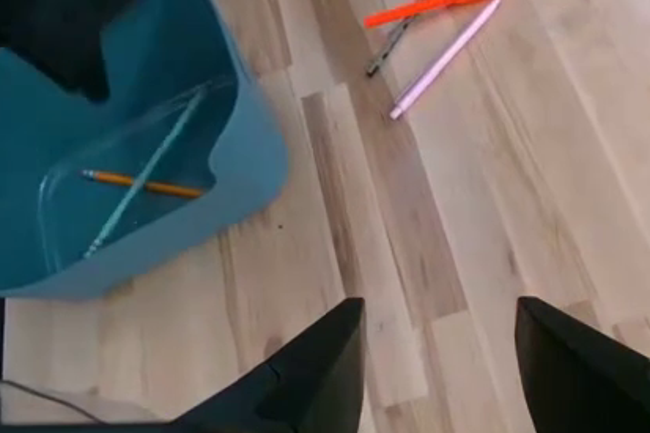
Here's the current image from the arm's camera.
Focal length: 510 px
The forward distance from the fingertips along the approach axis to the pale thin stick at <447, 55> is 37.6 centimeters.
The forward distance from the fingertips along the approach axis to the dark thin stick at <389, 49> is 39.7 centimeters.
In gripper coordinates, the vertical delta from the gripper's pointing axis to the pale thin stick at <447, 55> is 4.1 centimeters up.
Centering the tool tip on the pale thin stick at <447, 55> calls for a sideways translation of 3.2 centimeters right.
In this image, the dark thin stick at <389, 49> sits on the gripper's left.
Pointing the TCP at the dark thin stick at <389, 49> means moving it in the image up.
